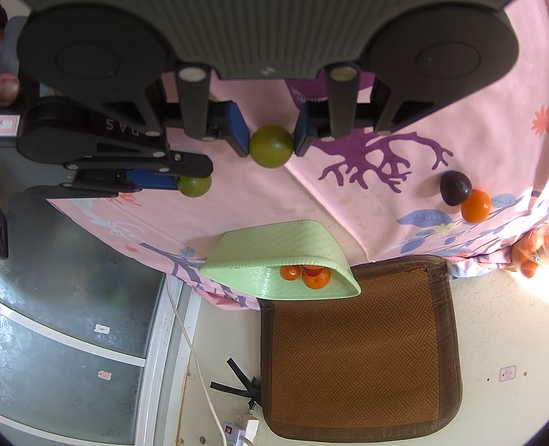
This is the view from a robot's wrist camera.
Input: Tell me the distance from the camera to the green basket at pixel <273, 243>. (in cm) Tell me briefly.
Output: Depth: 26.0 centimetres.
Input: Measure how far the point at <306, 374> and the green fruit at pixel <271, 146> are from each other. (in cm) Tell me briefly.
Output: I get 44.6 centimetres.
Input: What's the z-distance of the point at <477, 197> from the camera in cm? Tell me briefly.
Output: Around 17.4 centimetres.
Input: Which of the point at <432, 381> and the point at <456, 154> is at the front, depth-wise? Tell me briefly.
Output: The point at <456, 154>, it seems.
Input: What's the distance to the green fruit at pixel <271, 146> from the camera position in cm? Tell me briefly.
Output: 14.3 centimetres from the camera.
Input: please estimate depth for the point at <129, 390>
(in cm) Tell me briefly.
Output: I'd estimate 45.3 centimetres.
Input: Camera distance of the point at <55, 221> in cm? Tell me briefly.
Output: 44.3 centimetres or so.
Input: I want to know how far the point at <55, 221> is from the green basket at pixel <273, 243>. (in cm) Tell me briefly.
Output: About 53.4 centimetres.
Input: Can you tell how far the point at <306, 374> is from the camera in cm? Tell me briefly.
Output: Roughly 41.1 centimetres.
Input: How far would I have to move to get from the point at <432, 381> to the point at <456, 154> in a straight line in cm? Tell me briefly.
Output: 36.5 centimetres or so.
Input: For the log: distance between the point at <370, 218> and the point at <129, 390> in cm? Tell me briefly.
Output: They're about 67.0 centimetres apart.
